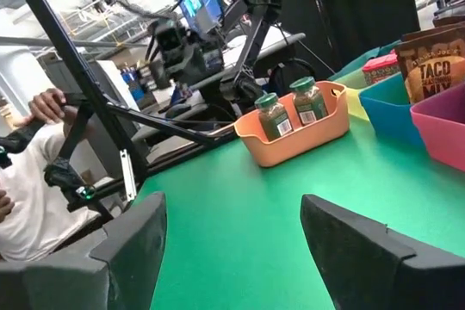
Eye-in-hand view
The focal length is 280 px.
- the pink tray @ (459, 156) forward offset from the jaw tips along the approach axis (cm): 19
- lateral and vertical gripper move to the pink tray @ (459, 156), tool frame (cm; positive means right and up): (26, -5)
